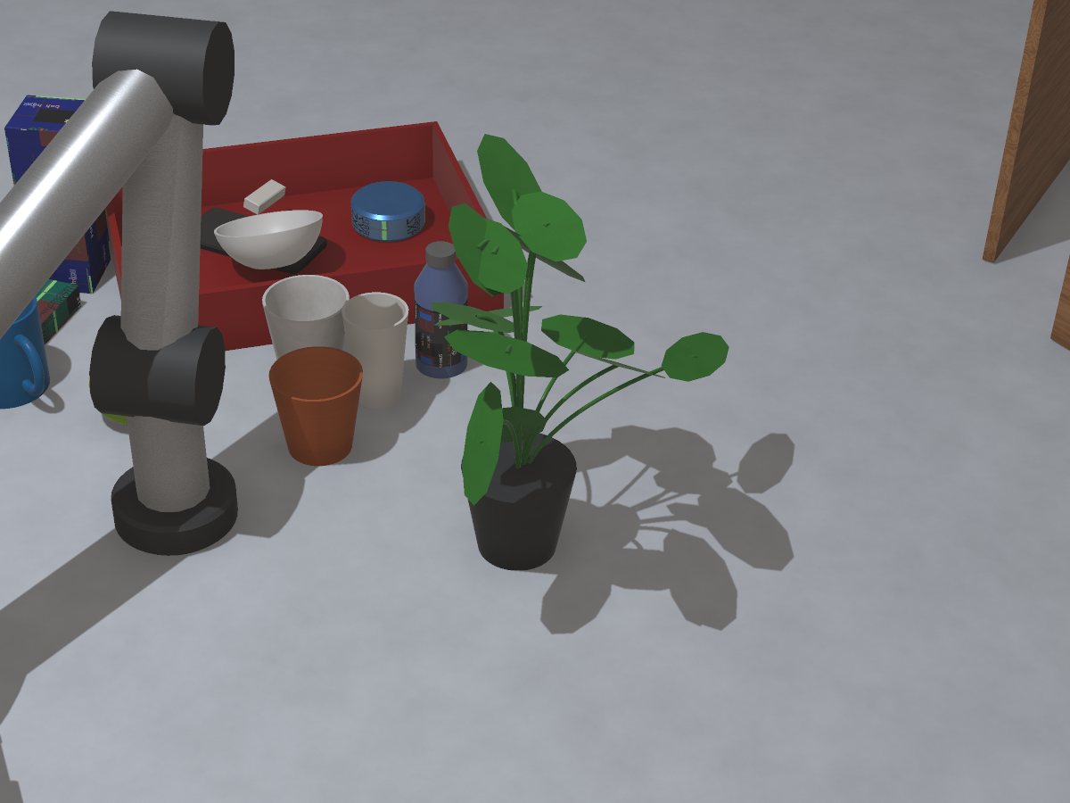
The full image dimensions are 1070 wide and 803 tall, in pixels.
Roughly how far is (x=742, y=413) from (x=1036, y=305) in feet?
1.326

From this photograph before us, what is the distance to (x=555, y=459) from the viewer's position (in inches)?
66.07

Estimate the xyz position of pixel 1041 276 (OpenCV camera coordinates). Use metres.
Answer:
(0.577, -0.143, 2.114)

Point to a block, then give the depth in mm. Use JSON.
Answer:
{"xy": [264, 196], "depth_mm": 2105}

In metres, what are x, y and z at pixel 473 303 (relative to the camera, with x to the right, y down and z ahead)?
(-0.067, -0.106, 2.015)

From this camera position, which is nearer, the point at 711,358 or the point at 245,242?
the point at 711,358

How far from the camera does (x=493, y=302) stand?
6.633 feet

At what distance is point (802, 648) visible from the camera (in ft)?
5.333

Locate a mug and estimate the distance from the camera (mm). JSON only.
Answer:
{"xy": [23, 360], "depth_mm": 1850}

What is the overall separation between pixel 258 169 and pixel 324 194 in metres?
0.086

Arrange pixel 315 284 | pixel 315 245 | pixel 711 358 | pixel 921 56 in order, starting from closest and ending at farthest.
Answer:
1. pixel 711 358
2. pixel 315 284
3. pixel 315 245
4. pixel 921 56

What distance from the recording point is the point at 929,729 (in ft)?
5.092

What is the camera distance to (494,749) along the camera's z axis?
59.97 inches

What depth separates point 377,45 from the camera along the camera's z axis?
2537 millimetres

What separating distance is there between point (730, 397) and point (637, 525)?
0.229 m

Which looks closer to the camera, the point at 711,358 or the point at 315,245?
the point at 711,358

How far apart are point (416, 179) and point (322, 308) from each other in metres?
0.375

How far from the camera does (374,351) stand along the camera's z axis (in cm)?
183.4

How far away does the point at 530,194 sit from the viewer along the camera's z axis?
1.522 metres
